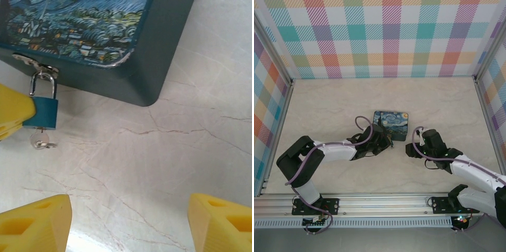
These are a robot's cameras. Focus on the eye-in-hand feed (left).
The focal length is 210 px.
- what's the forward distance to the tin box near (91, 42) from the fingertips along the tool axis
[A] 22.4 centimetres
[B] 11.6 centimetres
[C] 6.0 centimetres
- C
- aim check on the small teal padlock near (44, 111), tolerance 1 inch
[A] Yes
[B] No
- B
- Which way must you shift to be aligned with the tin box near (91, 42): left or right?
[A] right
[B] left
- B
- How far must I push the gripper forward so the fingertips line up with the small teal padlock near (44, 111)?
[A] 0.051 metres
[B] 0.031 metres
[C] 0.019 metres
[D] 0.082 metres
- D
